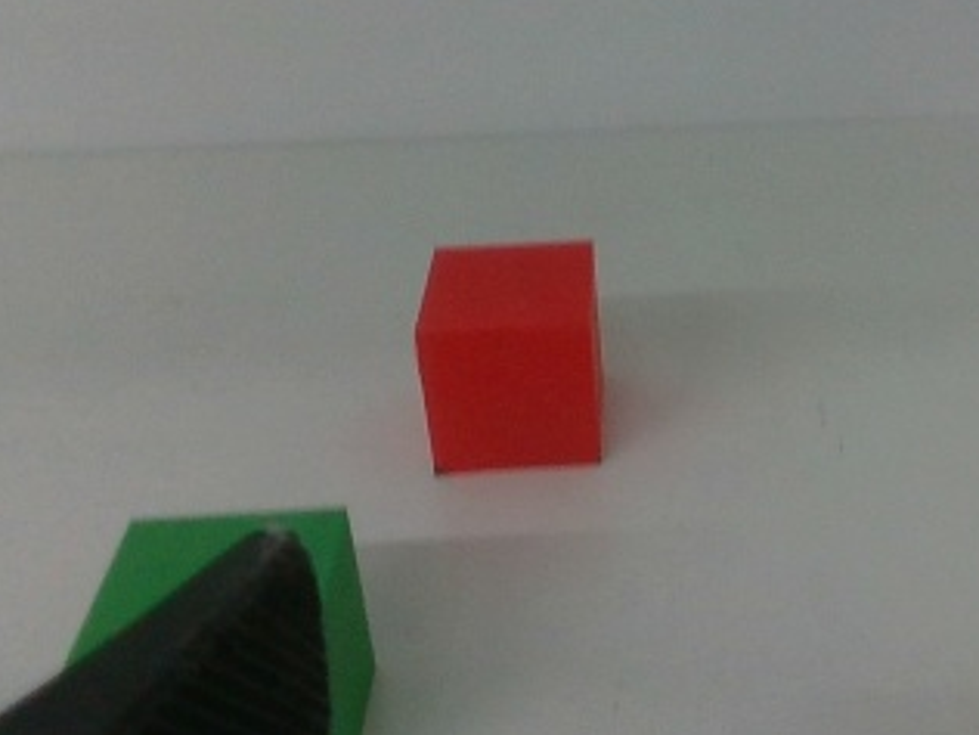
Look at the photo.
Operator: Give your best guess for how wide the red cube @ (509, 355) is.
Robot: 51 millimeters
